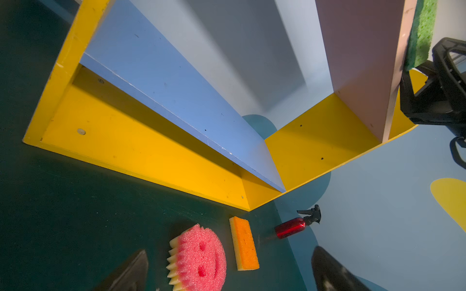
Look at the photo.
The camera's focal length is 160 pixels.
(1) Tap the green sponge at pixel column 420, row 41 on its side farthest from the pink sponge at pixel column 196, row 267. Does it scoot right or left as the camera sees it?
[1] left [2] right
Solution: 1
(2) Which way does the orange sponge at pixel column 243, row 241 slide in the picture if it's pulled toward the green sponge at pixel column 420, row 41, right or left?
[1] right [2] left
Solution: 1
(3) Would a depth camera at this viewpoint give the pink sponge at pixel column 196, row 267 a greater depth reading than the orange sponge at pixel column 243, row 241?
[1] yes [2] no
Solution: 2
(4) In a nearest-first ordering of the orange sponge at pixel column 243, row 241 and the pink sponge at pixel column 196, row 267 by distance from the camera, would placing the pink sponge at pixel column 196, row 267 second be wrong or correct?
[1] wrong [2] correct
Solution: 1
